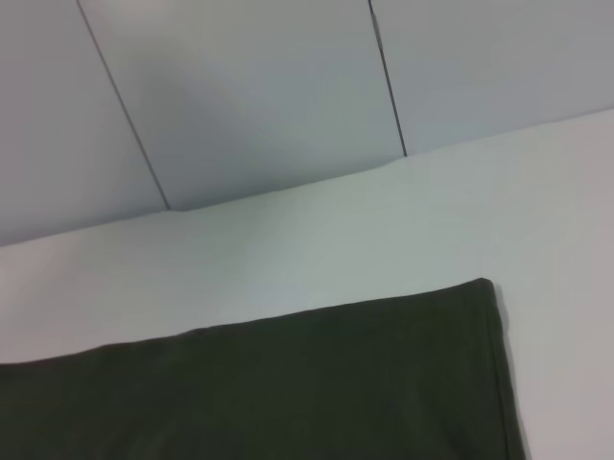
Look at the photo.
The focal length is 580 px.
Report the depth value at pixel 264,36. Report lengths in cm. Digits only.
78.4
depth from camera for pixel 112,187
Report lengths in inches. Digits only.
37.1
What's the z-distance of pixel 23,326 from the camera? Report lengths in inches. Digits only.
28.0
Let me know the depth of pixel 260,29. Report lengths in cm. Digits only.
77.9
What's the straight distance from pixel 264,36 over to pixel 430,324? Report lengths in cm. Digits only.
48.6
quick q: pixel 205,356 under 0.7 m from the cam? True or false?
true
